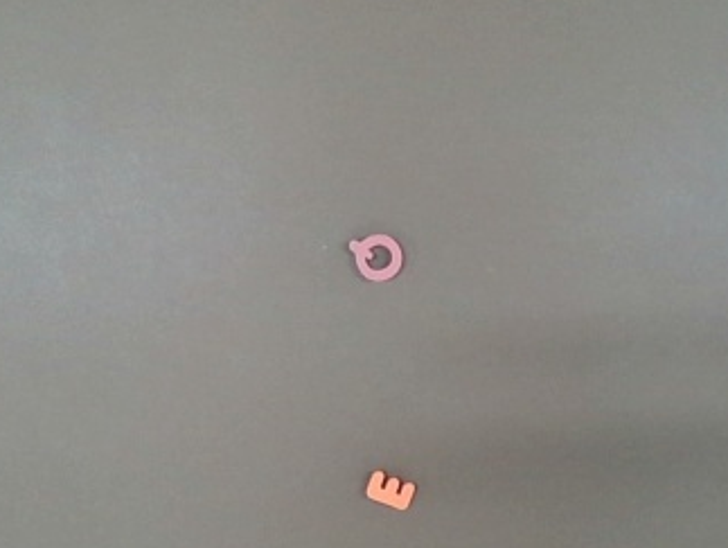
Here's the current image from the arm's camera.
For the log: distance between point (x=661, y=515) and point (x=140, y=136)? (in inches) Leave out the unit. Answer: 18.3
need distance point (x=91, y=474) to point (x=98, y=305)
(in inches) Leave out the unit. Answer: 4.8
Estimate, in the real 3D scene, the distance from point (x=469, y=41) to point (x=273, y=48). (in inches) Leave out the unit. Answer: 5.5
